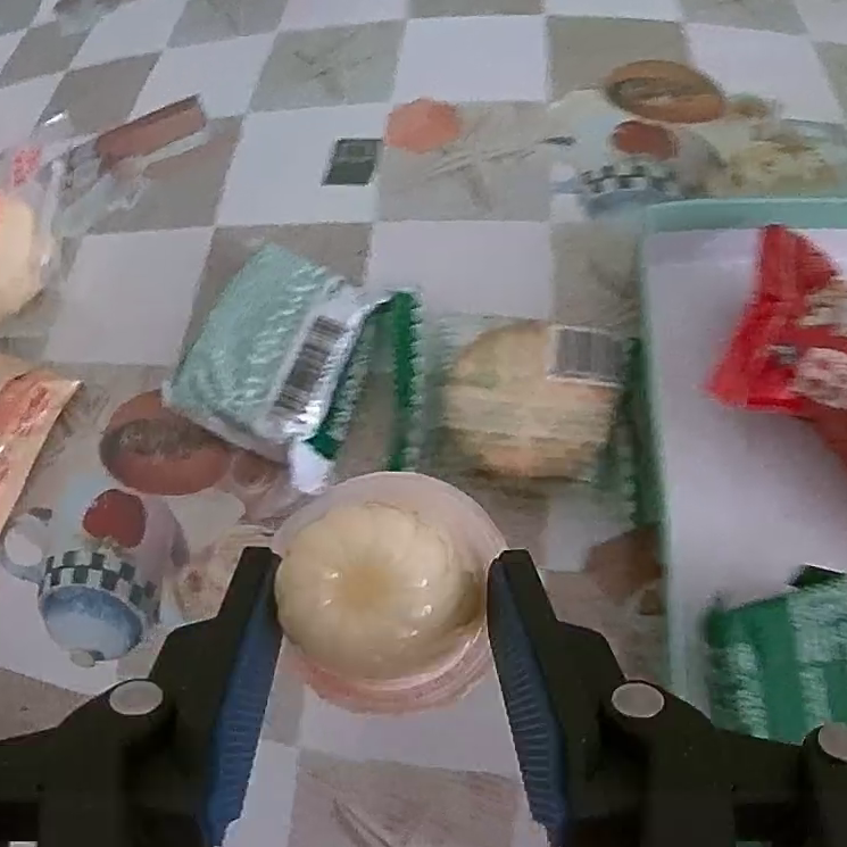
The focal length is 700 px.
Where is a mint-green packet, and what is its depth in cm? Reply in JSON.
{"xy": [275, 367], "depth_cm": 21.1}
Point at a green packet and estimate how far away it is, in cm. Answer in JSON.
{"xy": [787, 652], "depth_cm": 14.8}
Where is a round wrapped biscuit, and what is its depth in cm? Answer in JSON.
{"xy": [531, 413], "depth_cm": 19.5}
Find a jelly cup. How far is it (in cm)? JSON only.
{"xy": [378, 583], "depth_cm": 10.0}
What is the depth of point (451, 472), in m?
0.200
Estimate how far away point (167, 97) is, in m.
0.318
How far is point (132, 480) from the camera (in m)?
0.236
